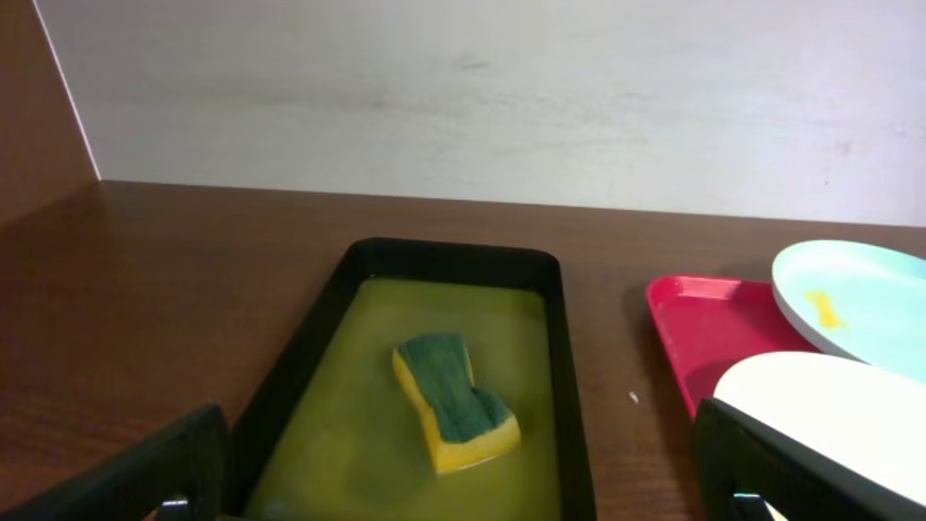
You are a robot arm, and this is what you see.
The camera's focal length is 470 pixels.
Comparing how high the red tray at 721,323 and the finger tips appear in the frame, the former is higher.
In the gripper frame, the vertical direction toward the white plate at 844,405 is down.
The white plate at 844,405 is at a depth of 33 cm.
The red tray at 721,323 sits 39 cm from the gripper's fingertips.
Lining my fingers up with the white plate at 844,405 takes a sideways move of 27 cm to the right.
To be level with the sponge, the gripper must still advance 13 cm.
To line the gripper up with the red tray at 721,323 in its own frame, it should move 22 cm to the right and 16 cm down.
